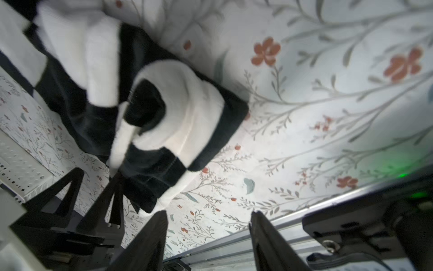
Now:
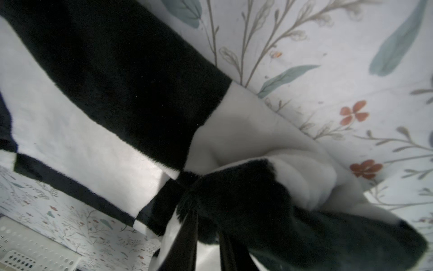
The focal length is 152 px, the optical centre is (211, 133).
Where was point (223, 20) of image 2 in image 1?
out of view
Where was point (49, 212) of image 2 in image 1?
[21, 114]
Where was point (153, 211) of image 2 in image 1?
hidden
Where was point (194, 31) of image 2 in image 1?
out of view
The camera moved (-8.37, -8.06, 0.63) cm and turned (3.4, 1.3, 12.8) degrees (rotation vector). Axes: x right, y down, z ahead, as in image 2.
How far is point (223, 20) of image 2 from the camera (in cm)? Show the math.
In image 1: out of view, so can't triangulate
Depth: about 8.5 cm
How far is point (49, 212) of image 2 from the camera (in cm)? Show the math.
In image 1: (21, 114)
Lens distortion: small, but non-square pixels can throw off triangulation
Depth: about 32.5 cm
